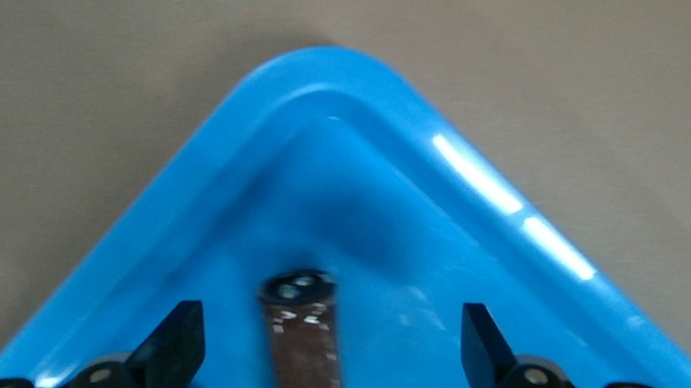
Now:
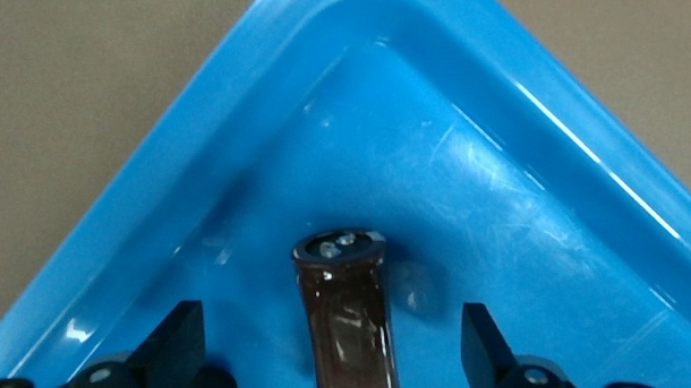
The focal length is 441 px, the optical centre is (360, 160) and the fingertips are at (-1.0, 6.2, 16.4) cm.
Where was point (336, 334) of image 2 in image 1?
[294, 363]
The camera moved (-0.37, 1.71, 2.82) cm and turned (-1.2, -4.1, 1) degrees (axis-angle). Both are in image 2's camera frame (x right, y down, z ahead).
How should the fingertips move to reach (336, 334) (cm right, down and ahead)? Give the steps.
Match in image 1: (294, 363)
Lens distortion: small
With the camera's turn undone = (294, 363) rotated by (1.2, 4.1, -1) degrees = (330, 351)
Disparity in y = 351 - 334 = 17 px
Pixels from centre = 351 - 160 = 191 px
Depth = (focal length × move down - pixels from centre × move ahead) / disparity = (441 × 1.71 - 191 × 2.82) / 17 = (754.11 - 538.62) / 17 = 215.49 / 17 = 12.7 cm
Right of the camera = (x - centre x) × depth / focal length = (336 - 360) × 12.7 / 441 = -0.7 cm
Down from the camera = (y - centre y) × depth / focal length = (334 - 160) × 12.7 / 441 = 5.0 cm
Offset = (right, down, depth) - fingertips = (-0.7, 5.0, 12.7) - (-1.0, 6.2, 16.4) = (0.3, -1.2, -3.7) cm
Between the fingers? maybe
